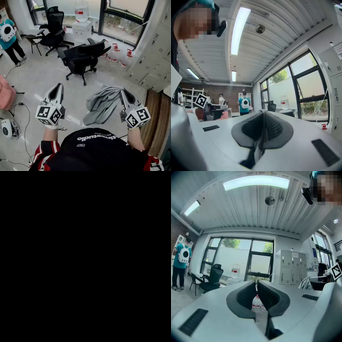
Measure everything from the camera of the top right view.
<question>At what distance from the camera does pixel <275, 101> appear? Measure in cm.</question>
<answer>Depth: 257.7 cm.</answer>
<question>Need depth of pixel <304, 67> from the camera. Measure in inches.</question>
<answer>The depth is 49.3 in.</answer>
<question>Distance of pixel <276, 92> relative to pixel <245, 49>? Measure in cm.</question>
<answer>My estimate is 247.1 cm.</answer>
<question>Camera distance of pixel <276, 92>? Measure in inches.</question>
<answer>Its depth is about 100.3 in.</answer>
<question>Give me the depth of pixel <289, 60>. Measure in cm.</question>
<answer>170.7 cm from the camera.</answer>
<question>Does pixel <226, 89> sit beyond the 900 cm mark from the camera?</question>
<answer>no</answer>
